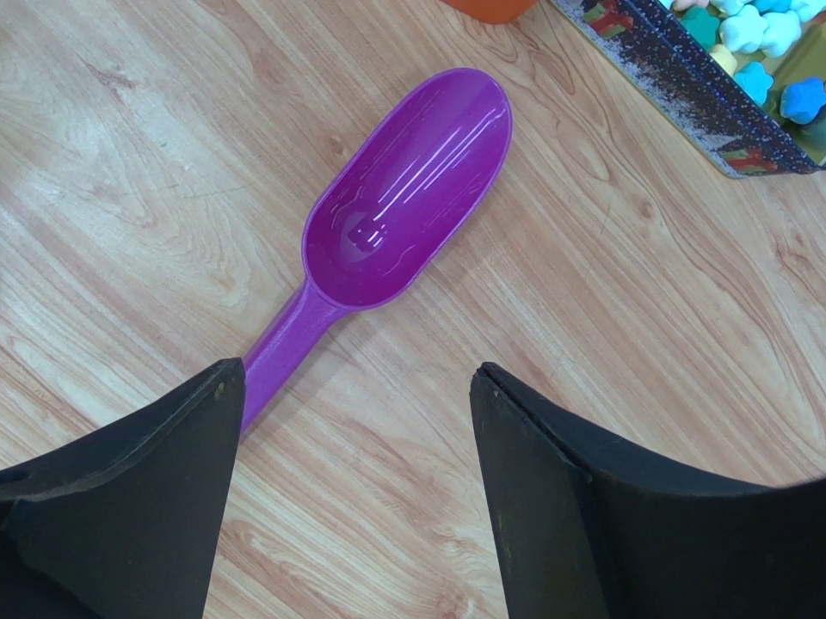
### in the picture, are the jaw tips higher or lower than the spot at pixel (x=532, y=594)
higher

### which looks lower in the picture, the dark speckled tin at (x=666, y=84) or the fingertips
the fingertips

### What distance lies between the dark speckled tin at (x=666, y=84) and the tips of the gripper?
0.25 m

